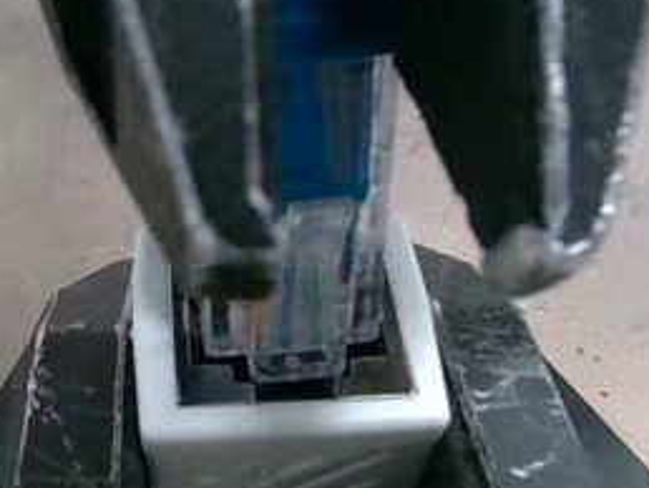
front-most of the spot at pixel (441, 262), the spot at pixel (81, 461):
the spot at pixel (81, 461)
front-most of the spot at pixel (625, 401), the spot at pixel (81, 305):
the spot at pixel (81, 305)
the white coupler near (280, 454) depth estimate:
7.1 centimeters
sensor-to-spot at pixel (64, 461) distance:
6.5 centimeters
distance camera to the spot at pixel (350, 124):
6.3 centimeters
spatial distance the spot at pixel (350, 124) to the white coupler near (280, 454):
2.4 centimeters
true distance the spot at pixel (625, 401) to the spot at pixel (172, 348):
5.0 centimeters
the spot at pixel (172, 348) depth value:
7.2 centimeters
